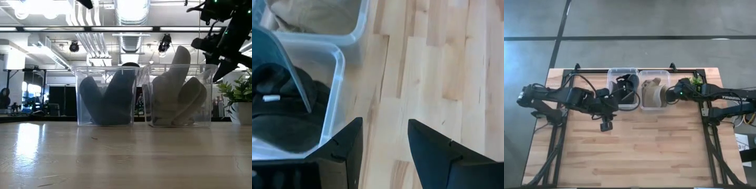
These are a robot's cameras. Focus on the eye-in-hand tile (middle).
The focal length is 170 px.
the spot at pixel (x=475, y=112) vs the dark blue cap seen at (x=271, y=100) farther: The spot at pixel (x=475, y=112)
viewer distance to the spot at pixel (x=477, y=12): 436 mm
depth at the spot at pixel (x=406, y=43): 425 mm
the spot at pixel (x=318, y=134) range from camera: 295 mm
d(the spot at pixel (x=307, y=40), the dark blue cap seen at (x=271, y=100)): 133 mm
